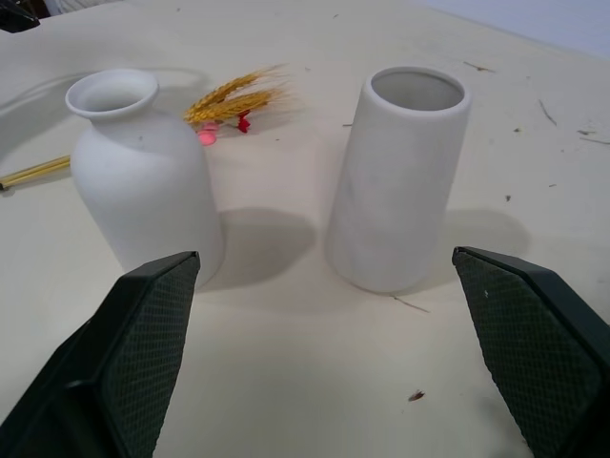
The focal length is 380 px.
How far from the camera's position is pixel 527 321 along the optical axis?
7.1 centimetres

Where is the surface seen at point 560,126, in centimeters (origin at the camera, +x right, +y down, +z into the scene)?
(27.1, -10.6, 38.7)

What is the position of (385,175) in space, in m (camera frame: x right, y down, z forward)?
(0.046, -0.029, 0.205)

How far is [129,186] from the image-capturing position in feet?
0.639

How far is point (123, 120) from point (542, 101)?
1.451ft

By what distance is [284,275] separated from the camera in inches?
10.72

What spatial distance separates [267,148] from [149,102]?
7.41 inches

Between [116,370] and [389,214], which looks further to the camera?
[389,214]

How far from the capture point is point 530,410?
0.070 meters

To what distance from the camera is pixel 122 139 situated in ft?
0.613

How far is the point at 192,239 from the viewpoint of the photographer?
0.232 m

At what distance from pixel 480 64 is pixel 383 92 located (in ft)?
1.214

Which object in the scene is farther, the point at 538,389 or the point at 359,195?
the point at 359,195

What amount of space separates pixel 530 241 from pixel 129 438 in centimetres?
30.5

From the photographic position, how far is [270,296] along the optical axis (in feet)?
0.855

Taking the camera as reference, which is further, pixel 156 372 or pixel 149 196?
pixel 149 196

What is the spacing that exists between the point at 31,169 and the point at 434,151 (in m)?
0.329

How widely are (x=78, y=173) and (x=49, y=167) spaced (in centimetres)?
16.8

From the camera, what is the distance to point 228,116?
0.357 metres

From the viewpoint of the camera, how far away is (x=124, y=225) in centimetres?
21.3

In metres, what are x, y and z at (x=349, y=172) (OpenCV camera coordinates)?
(0.030, -0.034, 0.229)
